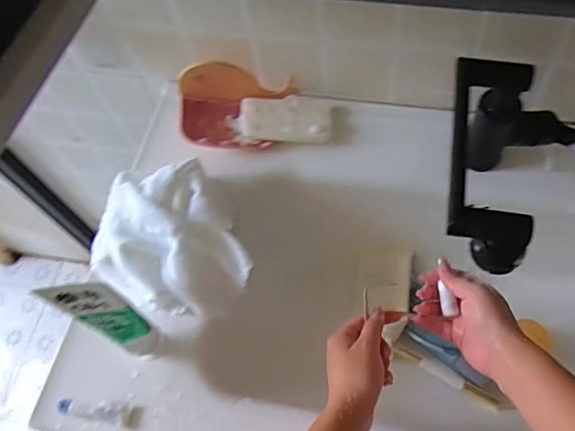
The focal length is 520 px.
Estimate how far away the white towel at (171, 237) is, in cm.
60.4
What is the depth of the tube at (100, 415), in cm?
53.7
